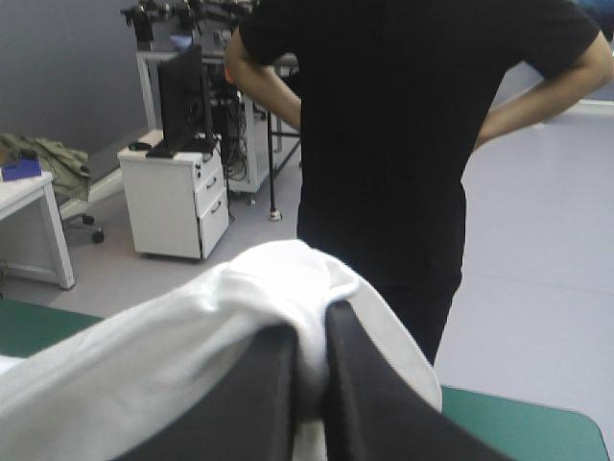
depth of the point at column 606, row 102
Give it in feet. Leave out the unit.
16.1
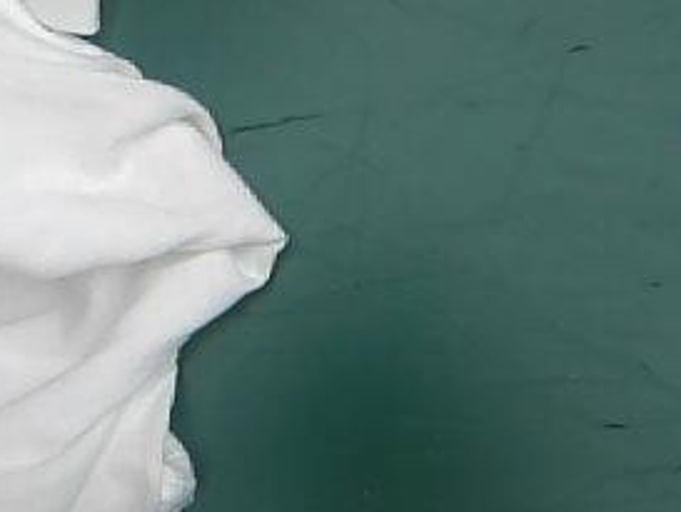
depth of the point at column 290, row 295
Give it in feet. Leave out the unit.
1.0
